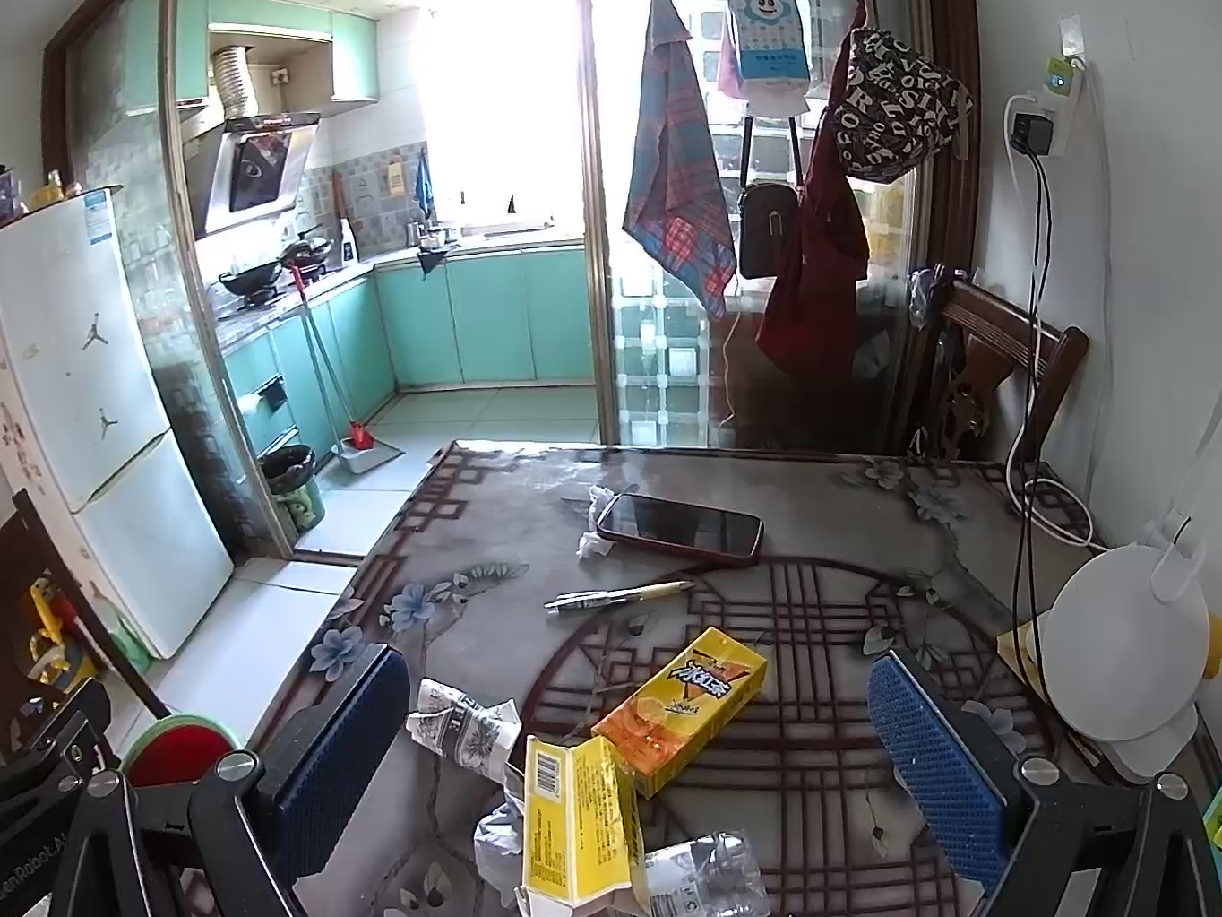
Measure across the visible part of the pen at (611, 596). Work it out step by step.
Real size ≈ 13.8 cm
Endpoints: (545, 608), (692, 582)
Size in the image = √((692 - 545)² + (608 - 582)²) = 149 px
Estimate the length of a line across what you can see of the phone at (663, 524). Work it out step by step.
Real size ≈ 17.0 cm
Endpoints: (601, 514), (760, 542)
Size in the image = √((760 - 601)² + (542 - 514)²) = 161 px
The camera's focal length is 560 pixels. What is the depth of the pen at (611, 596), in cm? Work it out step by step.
Depth = focal length × real size / size in the image = 560 × 13.8 / 149 = 51.9 cm
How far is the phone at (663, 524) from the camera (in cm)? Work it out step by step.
Depth = focal length × real size / size in the image = 560 × 17.0 / 161 = 59.1 cm
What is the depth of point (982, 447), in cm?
83.2
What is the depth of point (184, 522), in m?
1.388
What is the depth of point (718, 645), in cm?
40.5
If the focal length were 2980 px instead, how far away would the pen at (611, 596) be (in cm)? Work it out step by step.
Depth = focal length × real size / size in the image = 2980 × 13.8 / 149 = 276.0 cm
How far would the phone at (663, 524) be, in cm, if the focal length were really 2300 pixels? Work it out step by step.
Depth = focal length × real size / size in the image = 2300 × 17.0 / 161 = 242.9 cm
